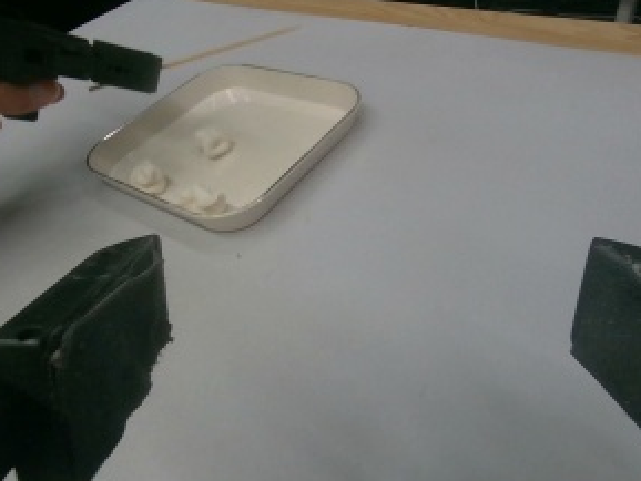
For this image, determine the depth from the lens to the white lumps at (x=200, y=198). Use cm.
28.1 centimeters
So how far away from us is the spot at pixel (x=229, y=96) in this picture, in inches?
15.1 inches
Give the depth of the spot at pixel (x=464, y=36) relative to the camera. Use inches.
15.6 inches
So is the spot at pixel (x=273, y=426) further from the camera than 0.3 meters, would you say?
no
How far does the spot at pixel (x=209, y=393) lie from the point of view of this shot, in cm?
20.4 centimeters
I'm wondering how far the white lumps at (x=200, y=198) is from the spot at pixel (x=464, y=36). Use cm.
26.6 centimeters
